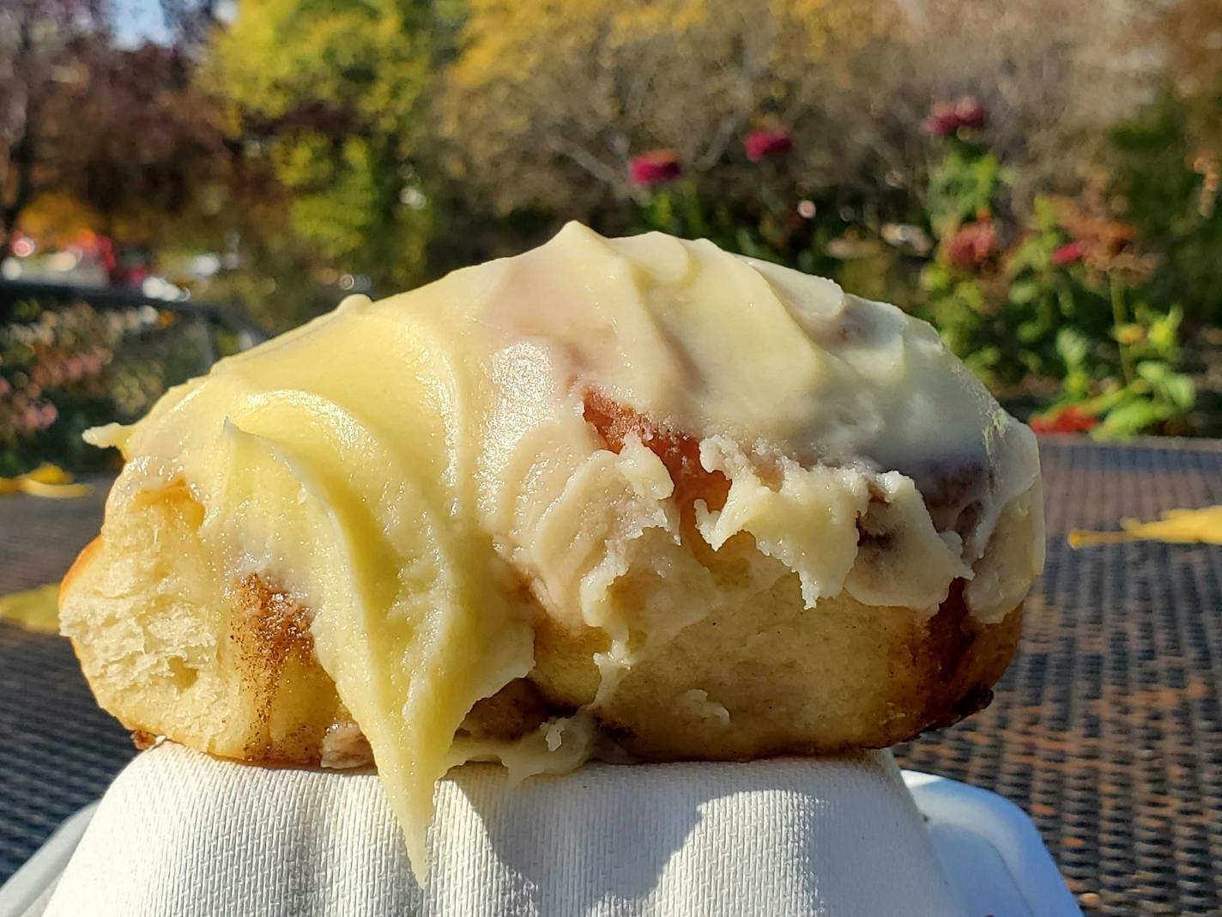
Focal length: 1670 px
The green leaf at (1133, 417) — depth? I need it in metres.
1.62 metres
